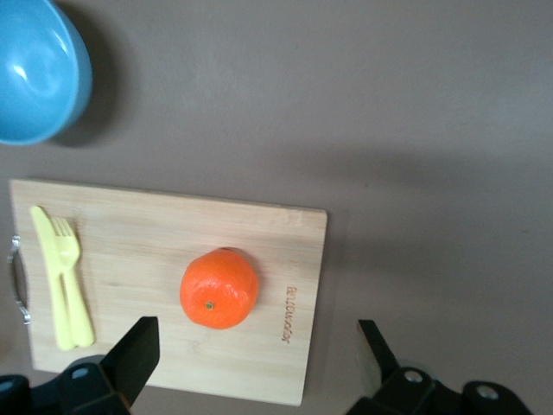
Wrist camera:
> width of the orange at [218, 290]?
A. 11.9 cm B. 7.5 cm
B
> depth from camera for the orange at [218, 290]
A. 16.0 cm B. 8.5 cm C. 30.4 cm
C
